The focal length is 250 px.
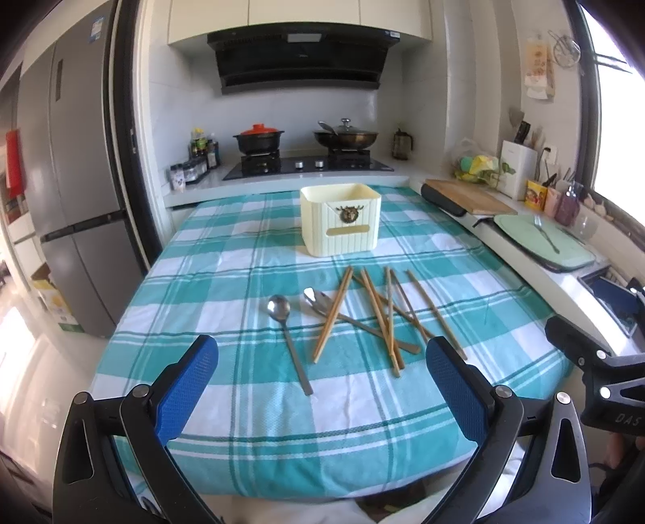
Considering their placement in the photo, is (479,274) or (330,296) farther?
(479,274)

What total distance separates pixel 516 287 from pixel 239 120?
4.870ft

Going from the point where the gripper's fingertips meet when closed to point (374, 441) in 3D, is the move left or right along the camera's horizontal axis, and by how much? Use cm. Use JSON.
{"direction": "right", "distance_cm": 5.9}

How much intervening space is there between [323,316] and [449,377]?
312 mm

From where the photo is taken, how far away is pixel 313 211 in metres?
0.482

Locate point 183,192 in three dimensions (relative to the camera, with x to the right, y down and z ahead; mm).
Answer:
(-549, -298, 859)

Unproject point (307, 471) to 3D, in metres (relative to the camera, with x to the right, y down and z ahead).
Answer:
(-0.014, 0.212, 0.193)

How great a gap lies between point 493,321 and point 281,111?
1.415m

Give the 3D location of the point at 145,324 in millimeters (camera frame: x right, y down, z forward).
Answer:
(-316, 104, 359)

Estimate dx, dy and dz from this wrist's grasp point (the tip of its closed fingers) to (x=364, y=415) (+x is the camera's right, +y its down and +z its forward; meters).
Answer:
(0.050, 0.136, 0.117)

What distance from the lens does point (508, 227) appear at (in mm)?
504

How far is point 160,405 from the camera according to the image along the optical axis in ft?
0.195

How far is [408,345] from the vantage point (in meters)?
0.332

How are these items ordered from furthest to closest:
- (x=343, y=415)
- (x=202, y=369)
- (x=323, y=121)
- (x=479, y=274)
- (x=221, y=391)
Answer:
(x=323, y=121) → (x=479, y=274) → (x=221, y=391) → (x=343, y=415) → (x=202, y=369)

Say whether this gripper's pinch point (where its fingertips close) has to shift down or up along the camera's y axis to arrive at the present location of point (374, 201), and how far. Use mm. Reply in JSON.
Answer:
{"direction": "up", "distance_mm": 170}

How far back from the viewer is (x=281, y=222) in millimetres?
692

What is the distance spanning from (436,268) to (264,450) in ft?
1.523

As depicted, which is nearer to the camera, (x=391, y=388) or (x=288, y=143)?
(x=391, y=388)

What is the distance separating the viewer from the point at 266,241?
601mm

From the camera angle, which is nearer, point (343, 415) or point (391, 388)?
point (343, 415)

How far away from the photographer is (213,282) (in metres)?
0.467

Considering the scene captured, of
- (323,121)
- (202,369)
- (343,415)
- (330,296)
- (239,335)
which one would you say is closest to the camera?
(202,369)

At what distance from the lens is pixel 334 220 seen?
49.6 cm

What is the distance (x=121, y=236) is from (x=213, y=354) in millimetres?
1101

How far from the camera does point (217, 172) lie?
1.102 meters

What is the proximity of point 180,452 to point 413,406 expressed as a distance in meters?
0.281

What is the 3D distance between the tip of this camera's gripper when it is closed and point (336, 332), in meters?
0.239
